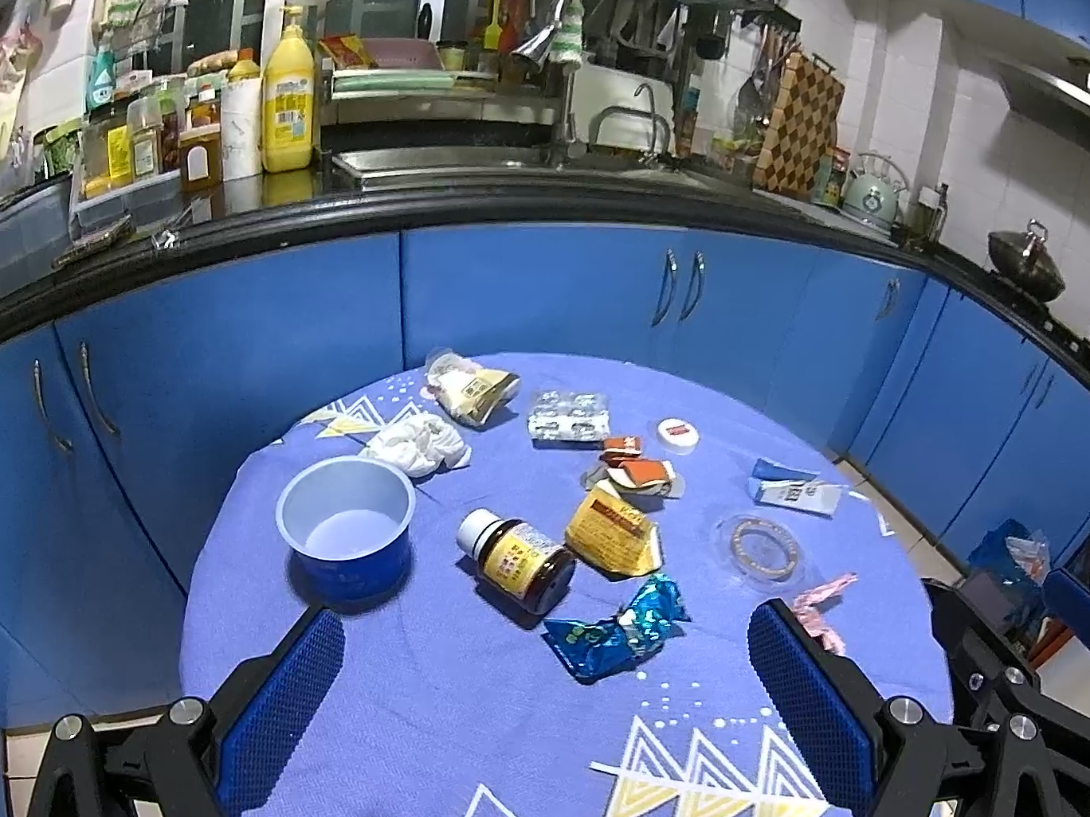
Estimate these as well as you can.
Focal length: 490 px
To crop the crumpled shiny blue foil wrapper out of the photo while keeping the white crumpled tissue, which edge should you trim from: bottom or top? bottom
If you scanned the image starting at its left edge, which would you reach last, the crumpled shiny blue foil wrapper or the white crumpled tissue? the crumpled shiny blue foil wrapper
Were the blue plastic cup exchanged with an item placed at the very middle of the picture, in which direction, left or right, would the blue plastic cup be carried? right
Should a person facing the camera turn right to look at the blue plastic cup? yes
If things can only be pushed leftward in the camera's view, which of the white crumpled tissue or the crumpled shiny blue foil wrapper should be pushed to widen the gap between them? the white crumpled tissue
